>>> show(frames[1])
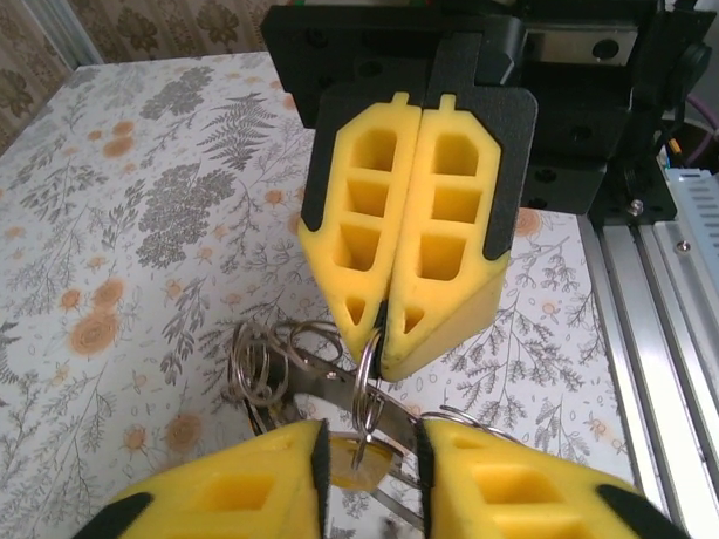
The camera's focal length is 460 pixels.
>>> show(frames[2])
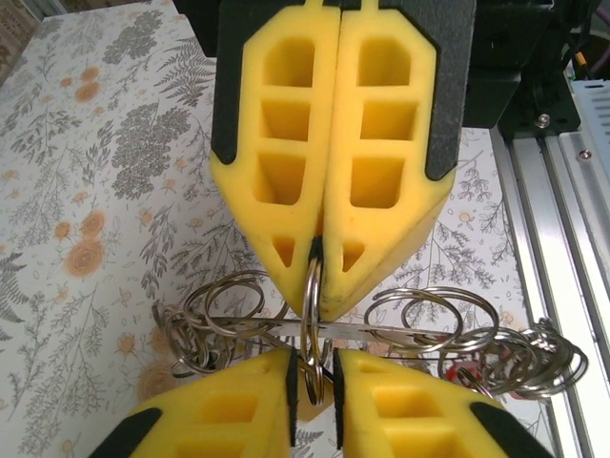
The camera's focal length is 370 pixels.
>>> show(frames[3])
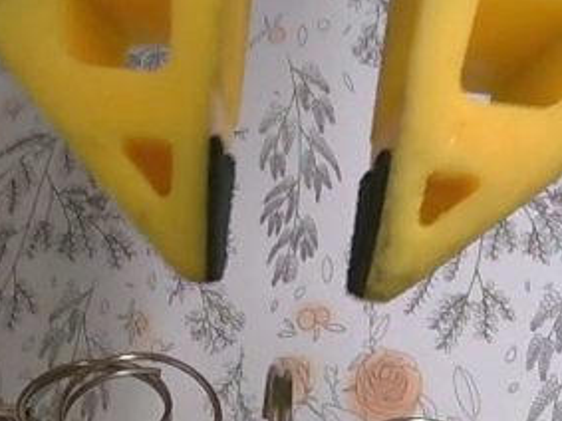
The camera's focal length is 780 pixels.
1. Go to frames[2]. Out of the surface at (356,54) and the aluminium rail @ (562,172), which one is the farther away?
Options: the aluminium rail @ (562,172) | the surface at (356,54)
the aluminium rail @ (562,172)
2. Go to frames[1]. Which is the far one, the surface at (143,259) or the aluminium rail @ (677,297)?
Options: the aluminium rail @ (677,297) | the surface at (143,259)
the surface at (143,259)
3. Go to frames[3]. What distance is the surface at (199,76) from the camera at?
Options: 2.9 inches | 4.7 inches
2.9 inches
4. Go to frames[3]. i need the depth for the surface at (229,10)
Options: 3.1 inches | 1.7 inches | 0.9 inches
3.1 inches
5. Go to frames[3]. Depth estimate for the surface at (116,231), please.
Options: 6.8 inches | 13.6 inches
13.6 inches
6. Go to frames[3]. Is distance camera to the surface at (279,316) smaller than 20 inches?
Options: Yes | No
Yes
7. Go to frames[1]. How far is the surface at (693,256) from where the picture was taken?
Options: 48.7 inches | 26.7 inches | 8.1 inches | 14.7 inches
14.7 inches
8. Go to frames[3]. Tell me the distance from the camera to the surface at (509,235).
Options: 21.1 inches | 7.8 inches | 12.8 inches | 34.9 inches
12.8 inches
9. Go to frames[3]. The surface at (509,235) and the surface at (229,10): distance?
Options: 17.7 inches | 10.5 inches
10.5 inches
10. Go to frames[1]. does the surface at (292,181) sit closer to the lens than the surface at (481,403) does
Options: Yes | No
No
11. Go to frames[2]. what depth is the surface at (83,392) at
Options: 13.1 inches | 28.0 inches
13.1 inches
